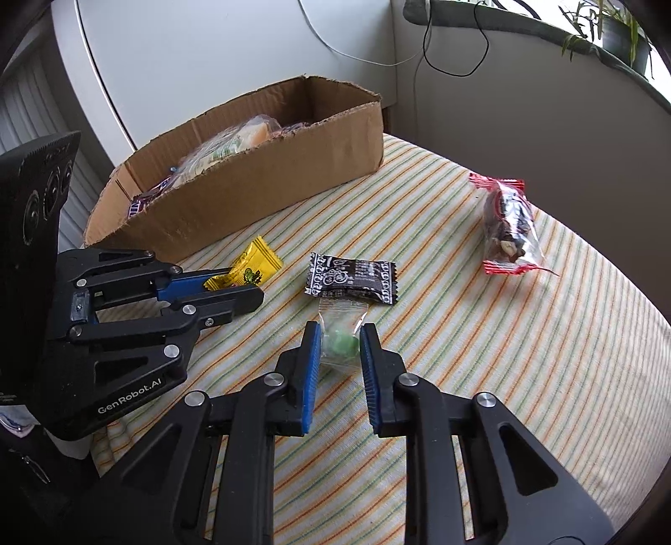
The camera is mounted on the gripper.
Looking at the image, the cardboard box at x=292, y=167 is positioned relative to the black packet in this vertical direction: up.
Looking at the image, the yellow candy is positioned relative to the cardboard box at x=292, y=167 in this vertical direction: down.
In the photo, the red-wrapped snack appears, relative to the yellow candy, more to the right.
The horizontal direction the black packet must move in the image to reach the red-wrapped snack is right.
